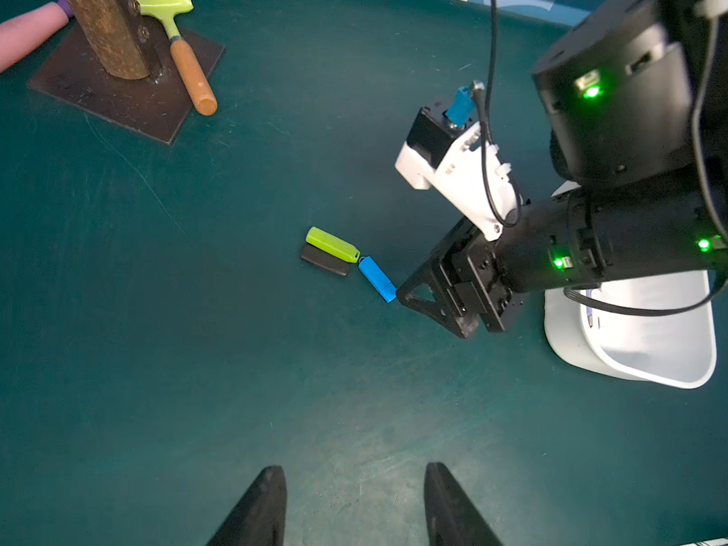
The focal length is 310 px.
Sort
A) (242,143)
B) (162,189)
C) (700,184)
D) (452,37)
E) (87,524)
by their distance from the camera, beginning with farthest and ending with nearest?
(452,37), (242,143), (162,189), (87,524), (700,184)

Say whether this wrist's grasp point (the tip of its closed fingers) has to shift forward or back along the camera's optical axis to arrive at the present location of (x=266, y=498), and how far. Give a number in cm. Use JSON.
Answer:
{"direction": "back", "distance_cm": 1.9}

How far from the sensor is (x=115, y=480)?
23.6cm

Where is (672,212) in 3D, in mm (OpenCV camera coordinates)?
(135, -25, 137)

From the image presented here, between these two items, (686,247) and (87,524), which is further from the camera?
(87,524)

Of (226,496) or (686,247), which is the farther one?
(226,496)

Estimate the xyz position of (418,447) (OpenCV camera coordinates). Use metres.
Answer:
(0.053, 0.159, 0.290)

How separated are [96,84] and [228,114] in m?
0.13

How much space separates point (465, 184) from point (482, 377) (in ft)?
0.69

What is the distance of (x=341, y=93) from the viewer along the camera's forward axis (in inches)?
15.24

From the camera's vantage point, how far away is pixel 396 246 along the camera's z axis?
0.34 m

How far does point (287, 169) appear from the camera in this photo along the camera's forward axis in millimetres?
342

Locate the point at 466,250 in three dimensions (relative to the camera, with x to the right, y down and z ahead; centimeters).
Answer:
(6.6, -1.3, 19.9)

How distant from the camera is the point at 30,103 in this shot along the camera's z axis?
30.3 cm

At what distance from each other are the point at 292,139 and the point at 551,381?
38.7 cm

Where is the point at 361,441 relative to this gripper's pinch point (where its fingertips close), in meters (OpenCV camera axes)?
(-0.001, 0.094, 0.188)

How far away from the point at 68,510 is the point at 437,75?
0.58 metres

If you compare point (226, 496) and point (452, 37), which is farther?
point (452, 37)

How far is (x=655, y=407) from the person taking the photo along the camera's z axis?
359mm

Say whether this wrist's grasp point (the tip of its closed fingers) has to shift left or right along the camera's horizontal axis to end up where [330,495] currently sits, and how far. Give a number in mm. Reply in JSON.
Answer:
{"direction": "left", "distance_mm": 28}

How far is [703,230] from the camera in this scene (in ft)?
0.43

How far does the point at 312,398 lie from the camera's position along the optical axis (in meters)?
0.28

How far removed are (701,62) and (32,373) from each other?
44.2cm

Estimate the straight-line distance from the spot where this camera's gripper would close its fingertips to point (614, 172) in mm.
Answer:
154

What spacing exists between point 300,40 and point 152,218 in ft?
0.91

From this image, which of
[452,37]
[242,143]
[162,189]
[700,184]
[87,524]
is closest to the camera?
[700,184]

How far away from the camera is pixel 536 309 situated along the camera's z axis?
14.14 inches
